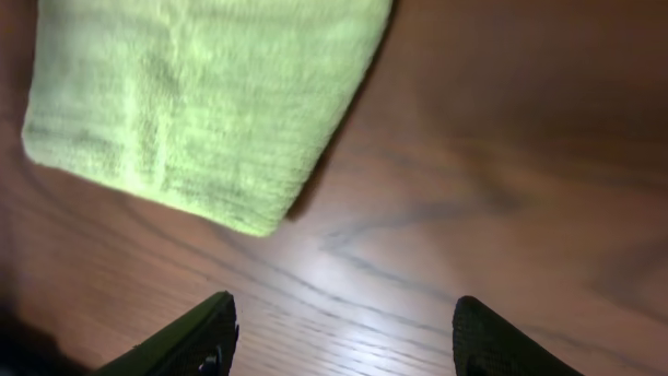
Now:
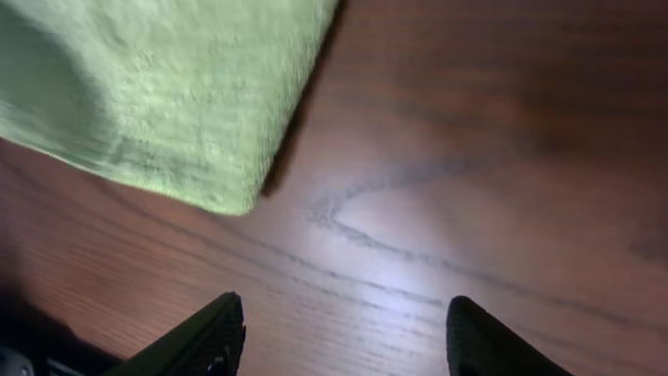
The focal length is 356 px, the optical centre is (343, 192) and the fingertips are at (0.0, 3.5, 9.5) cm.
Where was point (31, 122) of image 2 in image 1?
[79, 152]
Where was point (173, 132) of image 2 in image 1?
[211, 162]
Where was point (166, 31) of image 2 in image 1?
[216, 76]
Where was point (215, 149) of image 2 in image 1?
[251, 178]
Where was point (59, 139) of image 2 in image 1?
[107, 167]
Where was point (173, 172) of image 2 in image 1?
[208, 196]
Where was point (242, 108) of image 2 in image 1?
[280, 145]
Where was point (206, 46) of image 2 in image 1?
[251, 92]
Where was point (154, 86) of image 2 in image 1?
[198, 121]
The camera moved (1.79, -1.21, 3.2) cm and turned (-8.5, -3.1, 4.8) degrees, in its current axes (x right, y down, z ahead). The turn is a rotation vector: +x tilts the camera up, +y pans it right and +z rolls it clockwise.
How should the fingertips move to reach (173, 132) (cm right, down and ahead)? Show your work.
Same point in image 1: (211, 162)
Lens distortion: small
With the camera's turn undone = (211, 162) rotated by (8.5, 3.1, -4.8) degrees = (226, 119)
Shift in x = 226 − 173 = 53 px
Pixels from centre = 226 − 343 = -117 px
Depth = (focal length × move right − pixels from centre × move ahead) ÷ shift = (356 × 1.79 − (-117) × 3.2) ÷ 53 = (637.24 − (-374.4)) ÷ 53 = 1011.64 ÷ 53 = 19.1 cm
Right of the camera = (x − centre x) × depth ÷ focal length = (173 − 343) × 19.1 ÷ 356 = -9.1 cm
Down from the camera = (y − centre y) × depth ÷ focal length = (132 − 192) × 19.1 ÷ 356 = -3.2 cm
From the fingertips = (right, down, depth) − fingertips = (-9.1, -3.2, 19.1) − (0.0, 3.5, 9.5) = (-9.1, -6.7, 9.6) cm
Between the fingers? no
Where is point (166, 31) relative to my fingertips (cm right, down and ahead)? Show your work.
Same point in image 1: (216, 76)
Lens distortion: small
With the camera's turn undone = (216, 76) rotated by (8.5, 3.1, -4.8) degrees = (219, 28)
Shift in x = 219 − 166 = 53 px
Pixels from centre = 219 − 343 = -124 px
Depth = (focal length × move right − pixels from centre × move ahead) ÷ shift = (356 × 1.79 − (-124) × 3.2) ÷ 53 = (637.24 − (-396.8)) ÷ 53 = 1034.04 ÷ 53 = 19.5 cm
Right of the camera = (x − centre x) × depth ÷ focal length = (166 − 343) × 19.5 ÷ 356 = -9.7 cm
Down from the camera = (y − centre y) × depth ÷ focal length = (31 − 192) × 19.5 ÷ 356 = -8.8 cm
From the fingertips = (right, down, depth) − fingertips = (-9.7, -8.8, 19.5) − (0.0, 3.5, 9.5) = (-9.7, -12.3, 10.0) cm
Between the fingers? no
